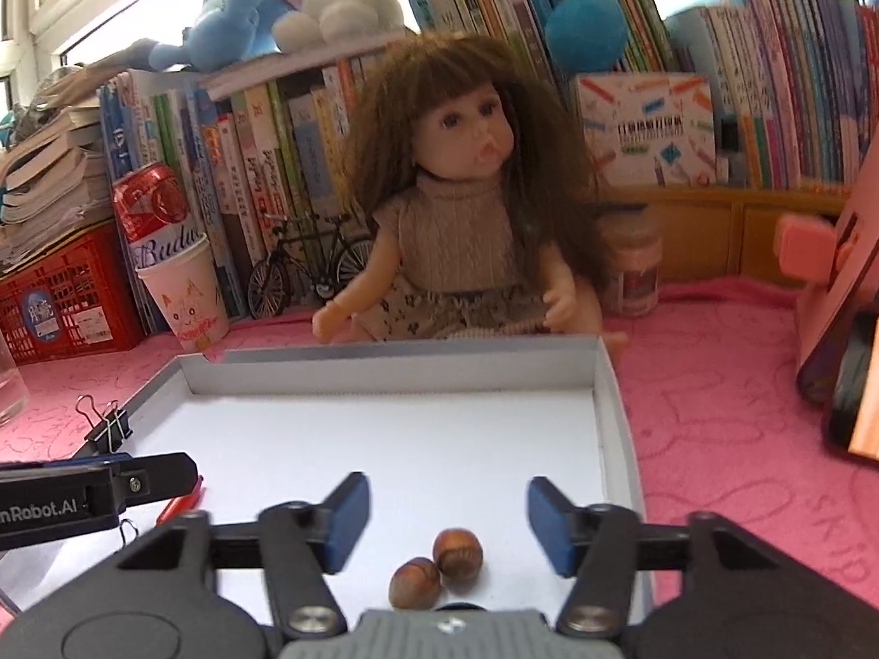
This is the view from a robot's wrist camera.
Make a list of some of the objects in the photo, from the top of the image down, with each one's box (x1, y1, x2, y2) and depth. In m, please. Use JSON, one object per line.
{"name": "doll with brown hair", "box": [313, 34, 610, 343], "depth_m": 0.296}
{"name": "red soda can", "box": [112, 162, 198, 269], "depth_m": 0.333}
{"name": "miniature black bicycle", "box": [247, 212, 372, 319], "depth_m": 0.433}
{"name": "paper cup", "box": [136, 236, 229, 351], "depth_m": 0.377}
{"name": "black binder clip", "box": [74, 395, 132, 455], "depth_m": 0.243}
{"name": "brown round nut", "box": [432, 528, 483, 581], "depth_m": 0.169}
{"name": "brown round nut", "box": [388, 557, 442, 610], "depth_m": 0.160}

